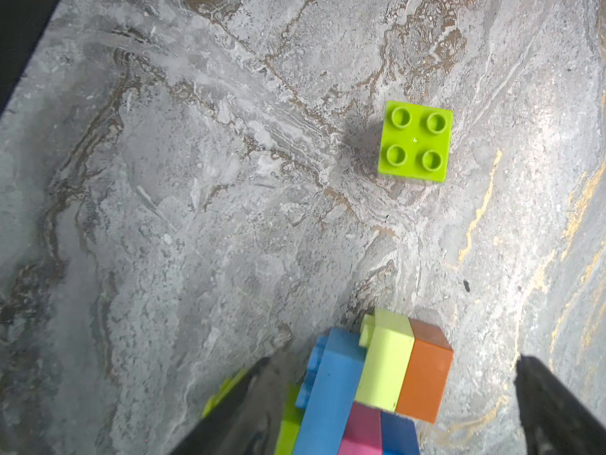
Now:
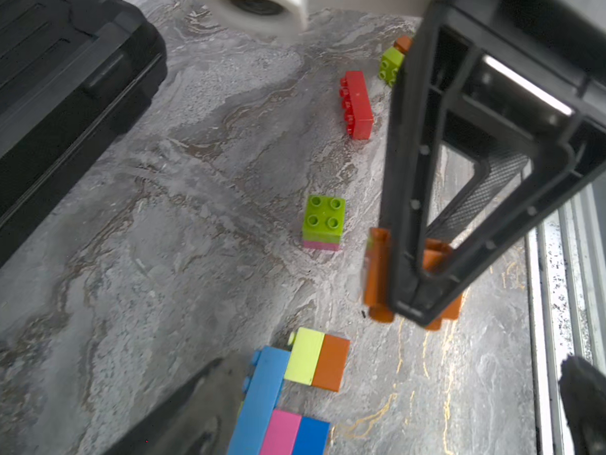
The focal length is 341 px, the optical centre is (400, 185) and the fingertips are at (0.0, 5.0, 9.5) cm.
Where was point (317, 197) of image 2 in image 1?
[401, 104]
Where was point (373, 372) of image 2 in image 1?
[477, 366]
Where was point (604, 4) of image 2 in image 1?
out of view
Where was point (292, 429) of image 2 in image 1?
out of view
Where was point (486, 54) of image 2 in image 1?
out of view
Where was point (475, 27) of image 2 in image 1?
out of view
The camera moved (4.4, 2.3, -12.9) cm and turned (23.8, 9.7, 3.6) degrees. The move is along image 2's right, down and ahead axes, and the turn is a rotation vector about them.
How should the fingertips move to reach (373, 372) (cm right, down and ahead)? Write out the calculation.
Match in image 1: (477, 366)
Lens distortion: small
Corrected for the turn = (477, 366) rotated by (-23.8, -9.7, -3.6) degrees = (457, 598)
Parallax in y = 598 - 372 = 226 px
Pixels from centre = 598 - 185 = 413 px
Depth = (focal length * move down - pixels from centre * move ahead) / parallax = (341 * 2.3 - 413 * (-12.9)) / 226 = (784.3 - (-5327.7)) / 226 = 6112 / 226 = 27.0 cm
Right of the camera ~ -2.2 cm
Down from the camera ~ 13.9 cm
Offset = (right, down, depth) - fingertips = (-2.2, 13.9, 27.0) - (0.0, 5.0, 9.5) = (-2.2, 8.9, 17.5) cm
Between the fingers? no
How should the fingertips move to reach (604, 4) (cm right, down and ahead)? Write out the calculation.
Match in image 1: out of view, so can't triangulate
Depth by eye ~ 8.9 cm
Right of the camera ~ 5.3 cm
Down from the camera ~ -4.4 cm
Offset = (right, down, depth) - fingertips = (5.3, -4.4, 8.9) - (0.0, 5.0, 9.5) = (5.3, -9.4, -0.6) cm
Between the fingers? no
